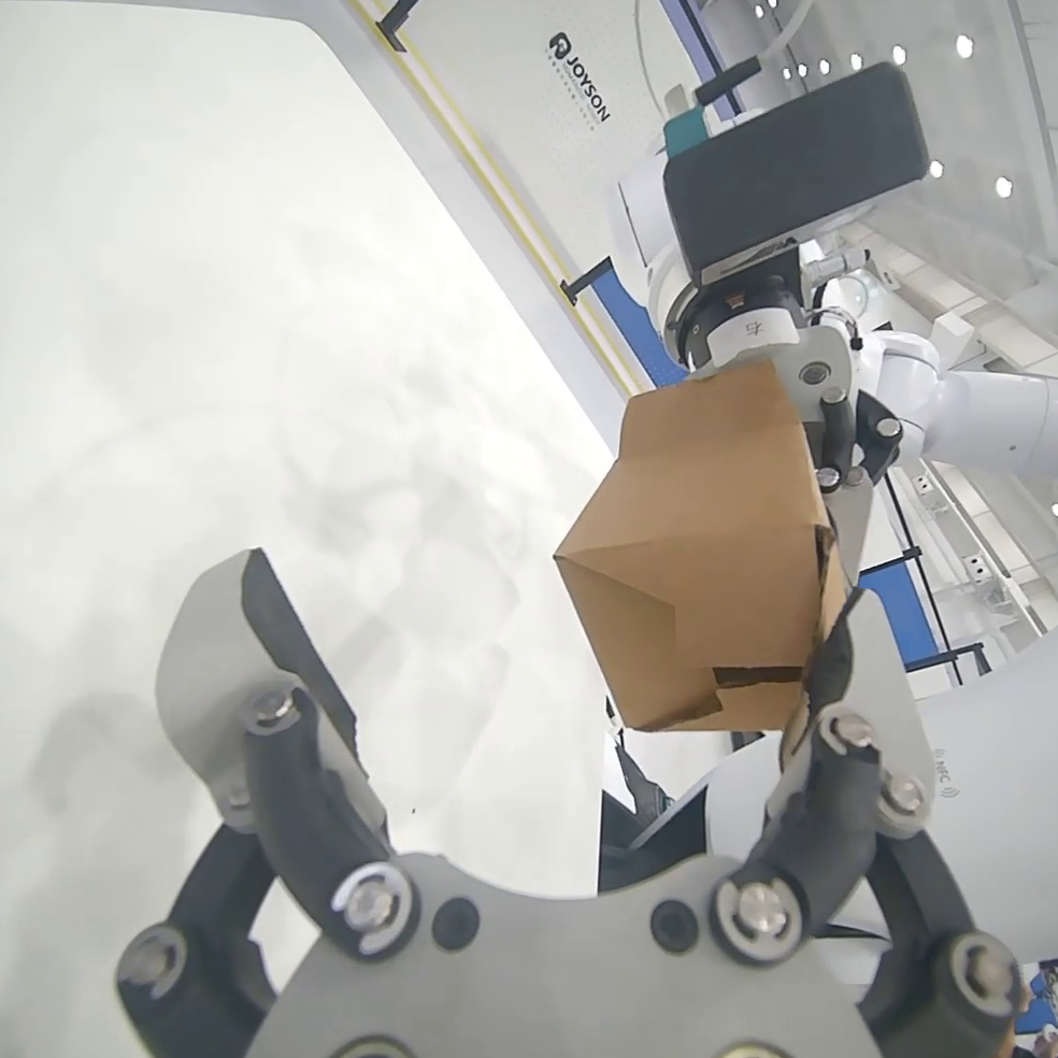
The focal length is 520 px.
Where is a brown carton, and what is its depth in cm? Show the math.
Pixel: (698, 568)
Opposite edges: (572, 598), (829, 527)
Apparent span = √((829 - 572)² + (598 - 527)²) = 267 px
Real span ≈ 7.7 cm
Distance = focal length · real span / apparent span = 520 · 7.7 / 267 = 15.0 cm
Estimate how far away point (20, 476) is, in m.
0.174
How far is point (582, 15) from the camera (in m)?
2.078
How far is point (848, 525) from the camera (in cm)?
18.7
